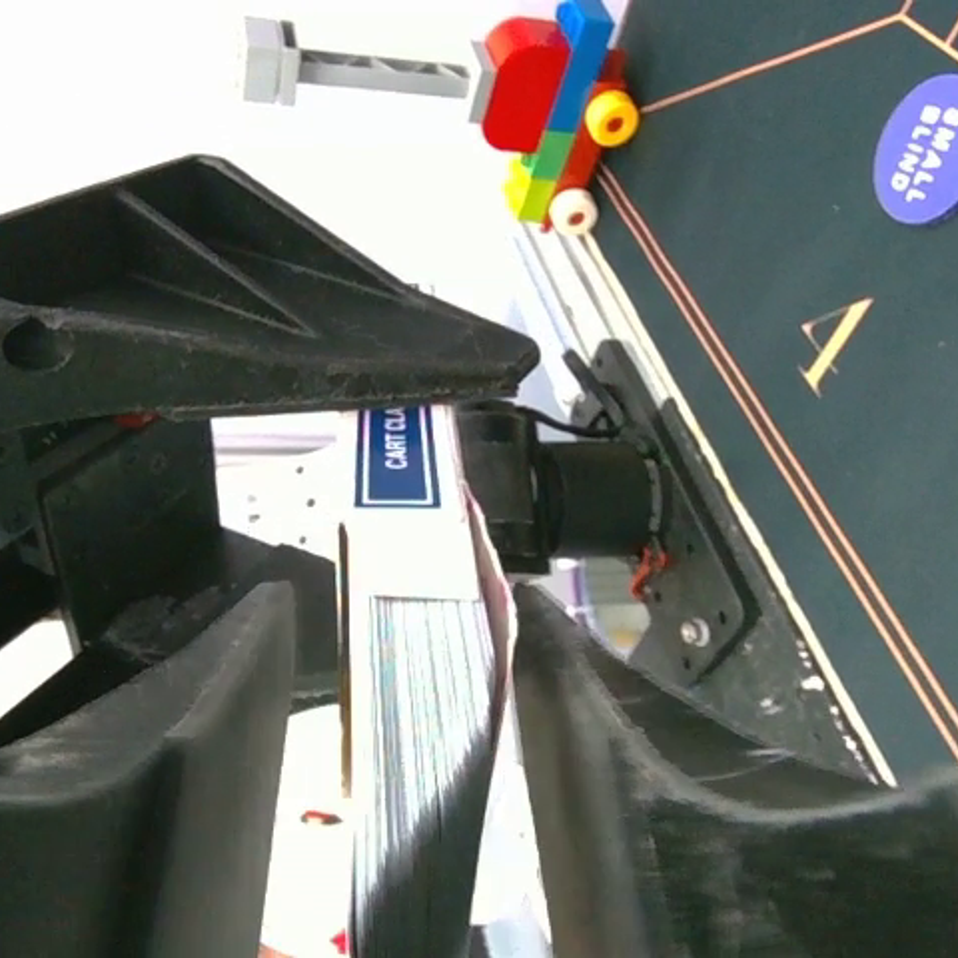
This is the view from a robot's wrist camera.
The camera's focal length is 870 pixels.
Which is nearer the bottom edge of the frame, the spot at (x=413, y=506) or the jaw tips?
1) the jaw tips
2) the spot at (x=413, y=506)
1)
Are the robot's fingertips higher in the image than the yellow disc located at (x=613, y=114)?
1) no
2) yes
1)
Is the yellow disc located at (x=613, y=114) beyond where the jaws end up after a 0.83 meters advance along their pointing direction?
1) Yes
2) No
2)
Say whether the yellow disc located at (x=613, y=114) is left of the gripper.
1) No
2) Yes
1)
